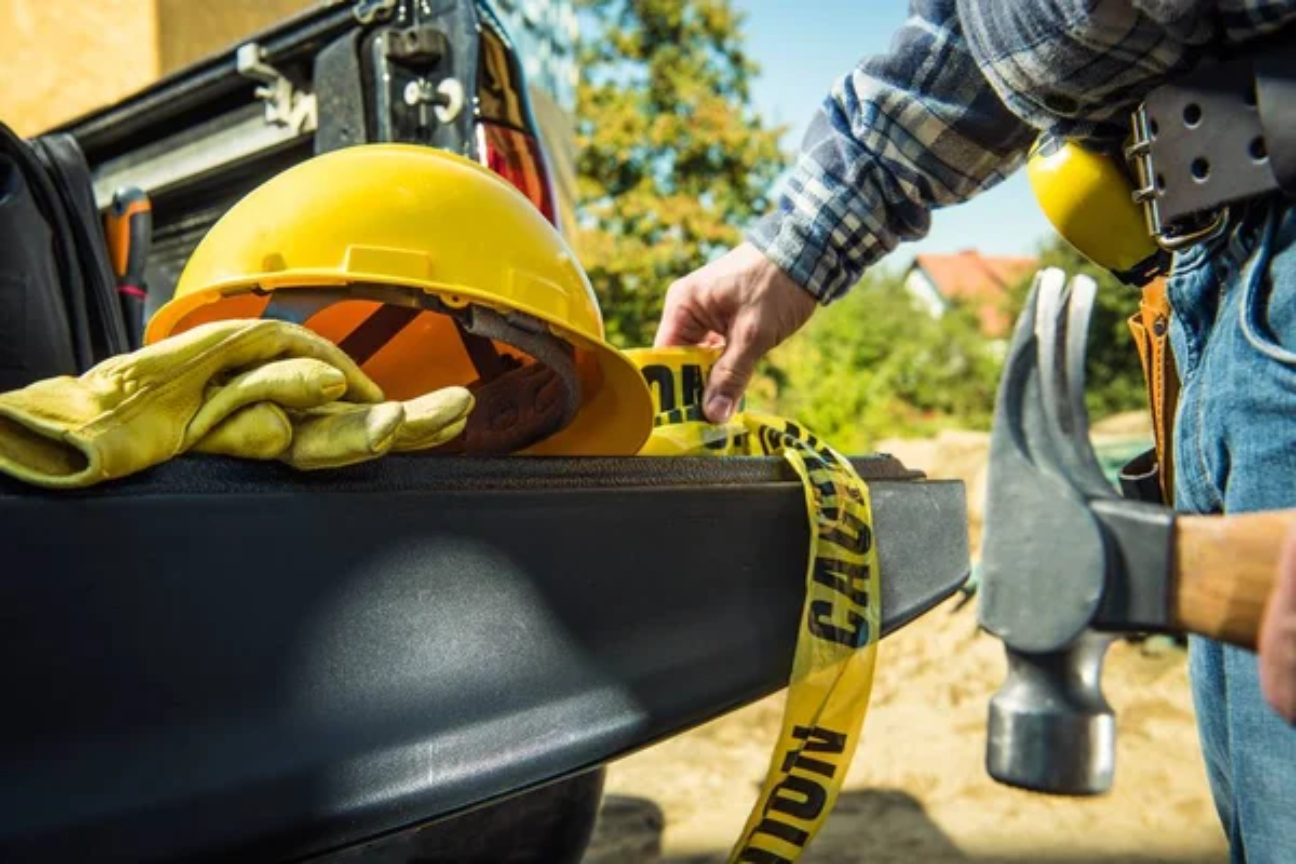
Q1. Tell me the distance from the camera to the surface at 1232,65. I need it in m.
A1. 0.869 m.

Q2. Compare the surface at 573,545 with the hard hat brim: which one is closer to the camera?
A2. The surface at 573,545.

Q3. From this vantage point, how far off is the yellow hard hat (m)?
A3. 1.018 m.

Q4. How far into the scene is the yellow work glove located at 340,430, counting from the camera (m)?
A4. 0.854 m.

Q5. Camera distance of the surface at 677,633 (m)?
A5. 0.944 m.

